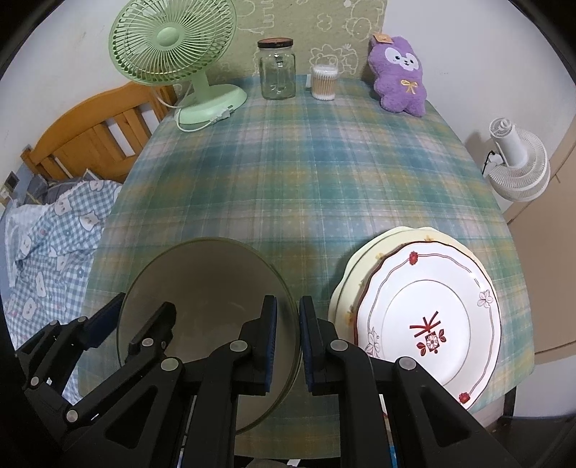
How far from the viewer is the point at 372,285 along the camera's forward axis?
17.2 cm

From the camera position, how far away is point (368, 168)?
303mm

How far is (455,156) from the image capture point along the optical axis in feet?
1.079

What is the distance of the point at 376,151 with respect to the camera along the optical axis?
0.323 metres

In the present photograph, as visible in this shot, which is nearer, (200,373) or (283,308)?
(200,373)

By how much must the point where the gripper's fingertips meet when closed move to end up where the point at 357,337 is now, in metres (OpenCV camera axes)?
(0.053, 0.033, 0.024)

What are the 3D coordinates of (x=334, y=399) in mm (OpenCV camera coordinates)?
(47, 147, 175)

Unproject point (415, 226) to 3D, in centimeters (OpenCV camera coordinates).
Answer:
(16.9, -2.6, 25.5)

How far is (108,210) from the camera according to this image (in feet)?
1.991

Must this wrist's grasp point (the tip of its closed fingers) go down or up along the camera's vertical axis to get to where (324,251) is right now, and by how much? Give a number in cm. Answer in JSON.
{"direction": "up", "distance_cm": 3.1}

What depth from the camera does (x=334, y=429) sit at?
15.9 centimetres

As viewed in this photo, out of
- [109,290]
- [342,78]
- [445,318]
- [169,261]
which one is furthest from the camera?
[342,78]

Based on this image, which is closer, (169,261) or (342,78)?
(169,261)

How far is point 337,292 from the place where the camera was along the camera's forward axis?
187 mm

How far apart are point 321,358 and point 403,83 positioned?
0.532 metres

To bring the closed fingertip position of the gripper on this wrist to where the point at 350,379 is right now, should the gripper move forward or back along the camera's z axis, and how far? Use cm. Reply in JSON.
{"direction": "back", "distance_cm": 6.9}

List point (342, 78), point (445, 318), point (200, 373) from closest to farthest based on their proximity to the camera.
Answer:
point (200, 373) → point (445, 318) → point (342, 78)

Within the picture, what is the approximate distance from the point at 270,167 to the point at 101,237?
295 millimetres

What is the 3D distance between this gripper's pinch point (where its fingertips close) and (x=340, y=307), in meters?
0.065

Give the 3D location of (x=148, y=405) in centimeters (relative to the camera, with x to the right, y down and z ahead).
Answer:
(-4.7, 5.5, 5.0)

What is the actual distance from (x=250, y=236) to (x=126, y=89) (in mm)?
610

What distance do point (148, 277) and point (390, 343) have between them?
20.6cm

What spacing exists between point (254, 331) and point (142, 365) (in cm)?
5.6

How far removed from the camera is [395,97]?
35.7 centimetres

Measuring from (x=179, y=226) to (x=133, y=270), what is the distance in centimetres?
8.8

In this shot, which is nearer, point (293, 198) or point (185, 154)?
point (293, 198)

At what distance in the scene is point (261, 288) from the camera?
0.438ft
